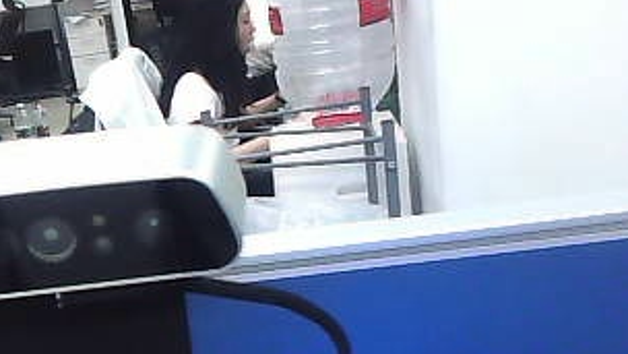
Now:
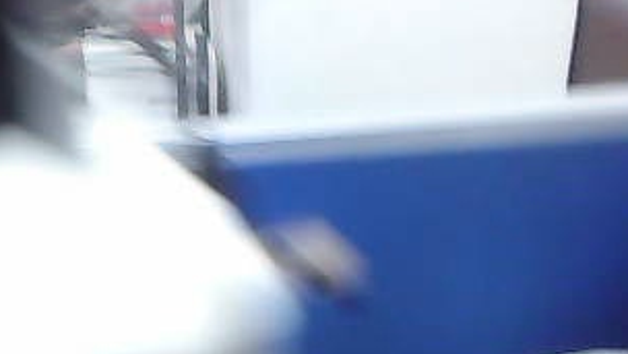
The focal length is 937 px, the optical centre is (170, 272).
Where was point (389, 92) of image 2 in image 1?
[599, 166]
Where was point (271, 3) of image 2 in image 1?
[461, 84]
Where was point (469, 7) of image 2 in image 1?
out of view
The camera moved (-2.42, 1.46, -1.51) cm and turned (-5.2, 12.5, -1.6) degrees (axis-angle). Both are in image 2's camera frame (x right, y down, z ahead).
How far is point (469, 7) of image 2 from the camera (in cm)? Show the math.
In image 1: out of view, so can't triangulate
Depth by eye ≈ 158.7 cm
